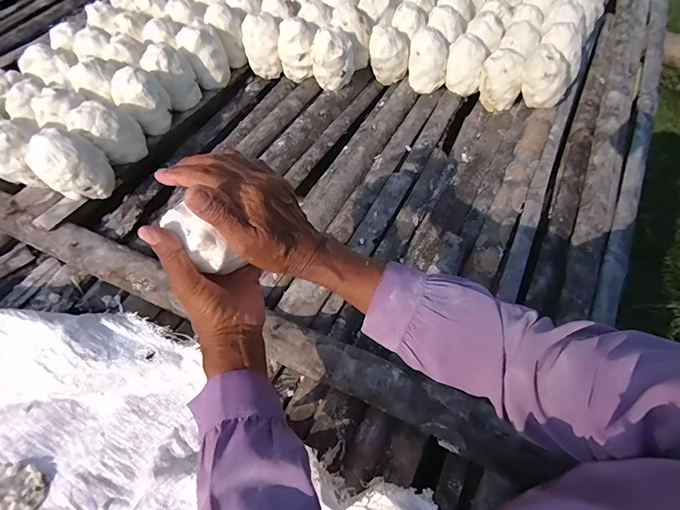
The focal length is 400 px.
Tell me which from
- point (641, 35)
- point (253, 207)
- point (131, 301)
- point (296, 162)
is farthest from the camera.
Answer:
point (641, 35)

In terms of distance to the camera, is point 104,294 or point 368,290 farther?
point 104,294

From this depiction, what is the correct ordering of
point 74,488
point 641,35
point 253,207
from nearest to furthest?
point 253,207 → point 74,488 → point 641,35

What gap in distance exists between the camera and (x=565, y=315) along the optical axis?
53.3 centimetres

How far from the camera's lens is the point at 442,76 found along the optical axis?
2.559 ft

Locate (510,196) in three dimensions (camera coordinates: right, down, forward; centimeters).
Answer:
(27.9, -9.5, 62.9)

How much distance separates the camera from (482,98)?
2.515 feet

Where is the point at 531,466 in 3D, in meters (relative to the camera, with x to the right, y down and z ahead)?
(0.204, 0.225, 0.408)

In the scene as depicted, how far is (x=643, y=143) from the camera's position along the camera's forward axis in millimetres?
696

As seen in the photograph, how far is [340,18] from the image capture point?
29.67 inches

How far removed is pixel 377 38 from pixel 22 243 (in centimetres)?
68.7

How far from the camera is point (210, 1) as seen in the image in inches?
32.08

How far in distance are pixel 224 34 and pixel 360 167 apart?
1.221 feet

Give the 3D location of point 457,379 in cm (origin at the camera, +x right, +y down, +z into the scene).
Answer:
(11.1, 11.6, 36.3)

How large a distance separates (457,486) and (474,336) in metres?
0.215

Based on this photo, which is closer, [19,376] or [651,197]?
[19,376]

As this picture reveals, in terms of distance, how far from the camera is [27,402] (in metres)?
0.520

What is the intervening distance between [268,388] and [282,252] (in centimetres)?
12.4

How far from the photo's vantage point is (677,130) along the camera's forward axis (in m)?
1.445

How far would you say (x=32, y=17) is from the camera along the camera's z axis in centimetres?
91.5

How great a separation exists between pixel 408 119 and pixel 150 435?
672mm

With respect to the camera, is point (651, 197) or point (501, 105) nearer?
point (501, 105)

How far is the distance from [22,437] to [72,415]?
2.03 inches
